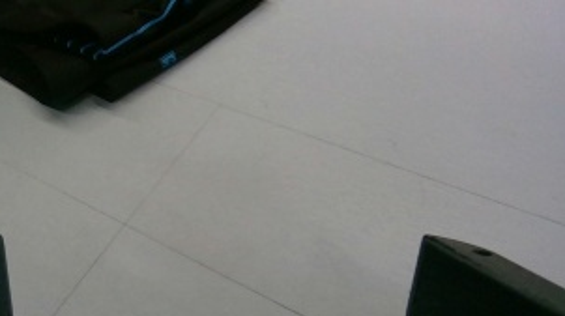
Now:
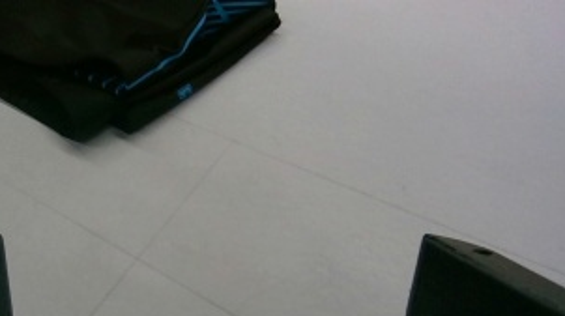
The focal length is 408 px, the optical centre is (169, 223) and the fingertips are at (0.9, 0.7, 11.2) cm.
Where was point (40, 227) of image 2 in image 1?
[24, 197]
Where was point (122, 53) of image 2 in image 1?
[98, 15]
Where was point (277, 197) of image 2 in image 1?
[266, 158]
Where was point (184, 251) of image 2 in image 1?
[172, 215]
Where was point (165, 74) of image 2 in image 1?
[146, 39]
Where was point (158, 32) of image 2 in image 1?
out of view
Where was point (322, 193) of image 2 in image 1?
[312, 153]
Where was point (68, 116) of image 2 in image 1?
[46, 84]
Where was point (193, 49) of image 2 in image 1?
[176, 12]
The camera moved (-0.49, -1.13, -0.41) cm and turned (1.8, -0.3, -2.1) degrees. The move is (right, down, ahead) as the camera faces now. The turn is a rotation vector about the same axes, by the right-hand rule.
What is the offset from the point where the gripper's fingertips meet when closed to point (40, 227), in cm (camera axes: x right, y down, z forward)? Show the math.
Match in image 1: (24, 197)
Lens distortion: small
Corrected for the turn = (24, 197) rotated by (-1.8, 0.3, 2.1) degrees = (27, 205)
Parallax in y = 205 - 227 = -22 px
Pixels from centre = 205 - 223 = -18 px
Depth = (focal length * move down - pixels from centre * move ahead) / parallax = (408 * (-1.13) - (-18) * (-0.41)) / (-22) = (-461.04 - 7.38) / (-22) = -468.42 / (-22) = 21.3 cm
Right of the camera = (x - centre x) * depth / focal length = (40 - 169) * 21.3 / 408 = -6.7 cm
Down from the camera = (y - centre y) * depth / focal length = (227 - 223) * 21.3 / 408 = 0.2 cm
Offset = (right, down, depth) - fingertips = (-6.7, 0.2, 21.3) - (0.9, 0.7, 11.2) = (-7.6, -0.5, 10.1) cm
Between the fingers? no
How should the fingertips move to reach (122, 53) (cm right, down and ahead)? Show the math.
Match in image 1: (98, 15)
Lens distortion: small
Corrected for the turn = (98, 15) rotated by (-1.8, 0.3, 2.1) degrees = (109, 29)
Parallax in y = 29 - 53 = -24 px
Pixels from centre = 29 - 223 = -194 px
Depth = (focal length * move down - pixels from centre * move ahead) / parallax = (408 * (-1.13) - (-194) * (-0.41)) / (-24) = (-461.04 - 79.54) / (-24) = -540.58 / (-24) = 22.5 cm
Right of the camera = (x - centre x) * depth / focal length = (122 - 169) * 22.5 / 408 = -2.6 cm
Down from the camera = (y - centre y) * depth / focal length = (53 - 223) * 22.5 / 408 = -9.4 cm
Offset = (right, down, depth) - fingertips = (-2.6, -9.4, 22.5) - (0.9, 0.7, 11.2) = (-3.5, -10.1, 11.3) cm
Between the fingers? no
